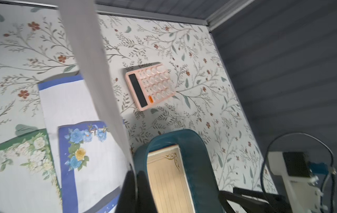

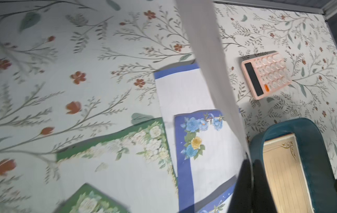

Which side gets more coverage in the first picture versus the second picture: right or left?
Right.
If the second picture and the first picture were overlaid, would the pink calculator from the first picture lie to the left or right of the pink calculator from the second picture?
Left.
